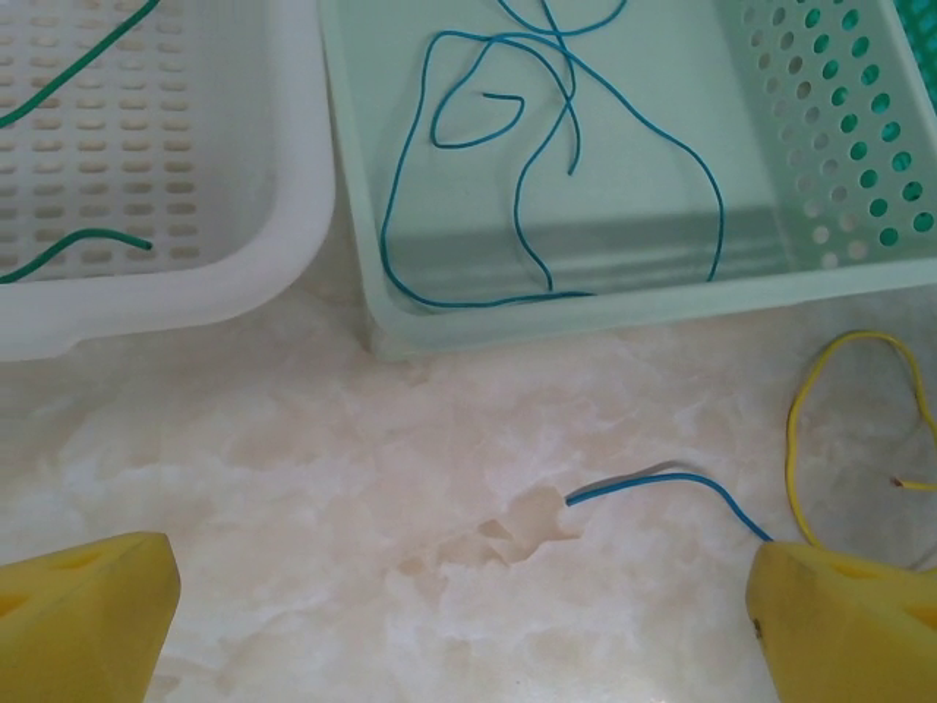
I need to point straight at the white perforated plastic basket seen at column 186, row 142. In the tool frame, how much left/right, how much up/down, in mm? In the gripper's own frame, pointing the fingers straight at the white perforated plastic basket seen at column 186, row 142 calls for a shift of 116 millimetres to the left and 47 millimetres up.
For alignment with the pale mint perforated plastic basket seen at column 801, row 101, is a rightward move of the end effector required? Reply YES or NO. YES
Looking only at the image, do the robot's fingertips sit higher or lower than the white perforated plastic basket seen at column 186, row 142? In the image, the robot's fingertips appear lower than the white perforated plastic basket seen at column 186, row 142.
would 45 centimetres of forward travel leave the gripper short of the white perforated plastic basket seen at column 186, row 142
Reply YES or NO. NO
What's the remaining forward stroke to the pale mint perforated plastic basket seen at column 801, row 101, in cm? The fingertips would draw level with the pale mint perforated plastic basket seen at column 801, row 101 after a forward move of 25.3 centimetres.
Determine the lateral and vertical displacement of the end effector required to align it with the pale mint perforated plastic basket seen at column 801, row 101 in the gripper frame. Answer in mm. In the tool frame, pointing the fingers straight at the pale mint perforated plastic basket seen at column 801, row 101 calls for a shift of 174 millimetres to the right and 61 millimetres up.
